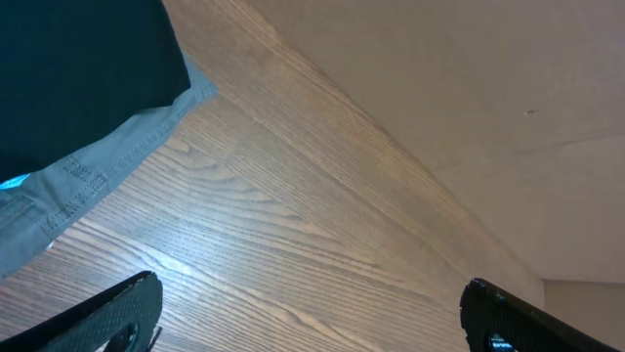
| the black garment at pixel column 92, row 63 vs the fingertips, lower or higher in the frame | higher |
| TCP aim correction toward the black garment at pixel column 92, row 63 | 151mm left; 48mm up |
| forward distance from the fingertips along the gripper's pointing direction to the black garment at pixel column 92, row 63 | 156mm |
